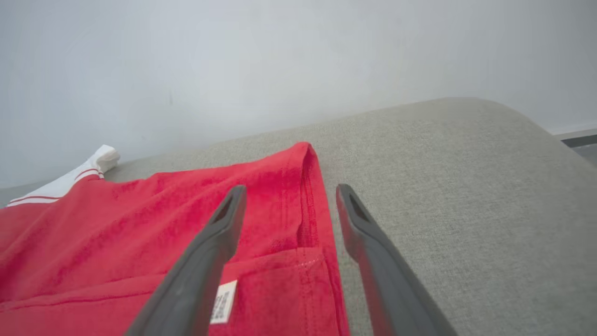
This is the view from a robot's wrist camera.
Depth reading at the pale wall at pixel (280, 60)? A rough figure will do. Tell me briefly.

Maybe 0.43 metres.

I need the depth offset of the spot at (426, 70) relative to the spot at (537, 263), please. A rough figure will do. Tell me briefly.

About 0.32 metres further away.

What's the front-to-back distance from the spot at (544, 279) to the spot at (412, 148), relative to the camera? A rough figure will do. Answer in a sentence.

It's 0.08 metres deeper.

